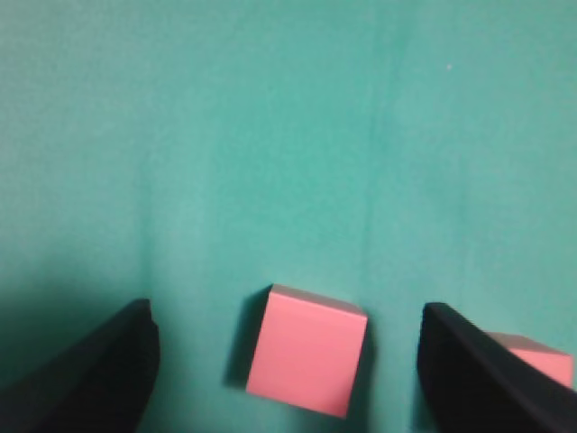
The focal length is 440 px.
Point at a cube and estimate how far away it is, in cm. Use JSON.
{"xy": [305, 361], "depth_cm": 13.3}
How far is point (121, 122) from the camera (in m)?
0.180
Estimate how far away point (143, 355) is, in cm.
11.0
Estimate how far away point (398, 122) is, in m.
0.179
